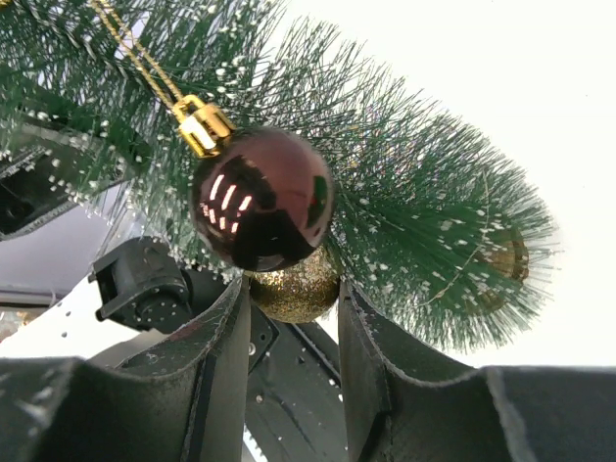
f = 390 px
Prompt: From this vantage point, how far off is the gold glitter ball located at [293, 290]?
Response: Close to 13.7 centimeters.

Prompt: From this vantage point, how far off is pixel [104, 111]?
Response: Close to 13.6 centimeters.

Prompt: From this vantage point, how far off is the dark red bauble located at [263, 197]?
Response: Close to 8.7 centimeters.

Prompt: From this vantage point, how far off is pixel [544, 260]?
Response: Close to 28.6 centimeters.

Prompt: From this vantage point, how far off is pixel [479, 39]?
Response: Close to 35.1 centimeters.

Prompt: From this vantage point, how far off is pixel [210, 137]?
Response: Close to 9.2 centimeters.

